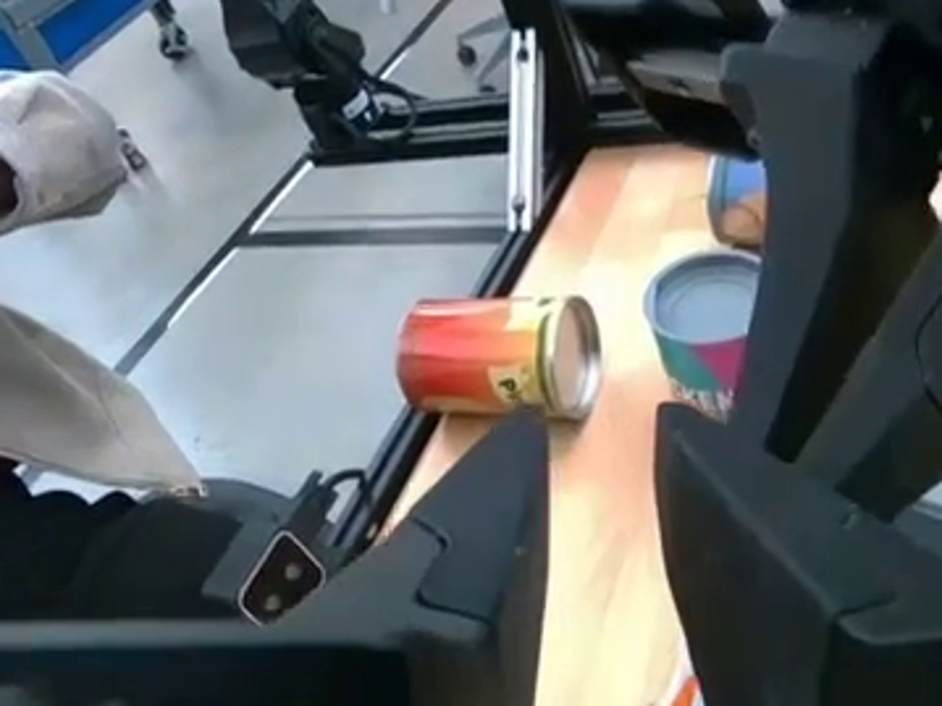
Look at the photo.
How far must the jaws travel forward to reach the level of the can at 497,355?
Something like 32.3 cm.
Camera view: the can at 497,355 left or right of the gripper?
The answer is left.
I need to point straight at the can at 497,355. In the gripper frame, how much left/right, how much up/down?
It's 3.0 cm left and 13.3 cm down.
